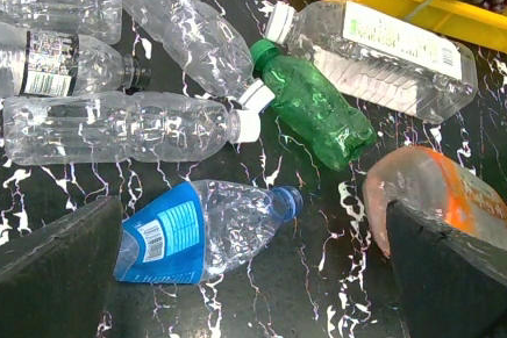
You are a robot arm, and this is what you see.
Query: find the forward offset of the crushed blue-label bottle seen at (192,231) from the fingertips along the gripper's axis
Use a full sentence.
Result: The remaining forward travel before the fingers are even with the crushed blue-label bottle seen at (192,231) is 9.3 centimetres.
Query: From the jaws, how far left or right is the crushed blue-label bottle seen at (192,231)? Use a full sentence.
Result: The off-center distance of the crushed blue-label bottle seen at (192,231) from the gripper centerline is 4.8 centimetres left.
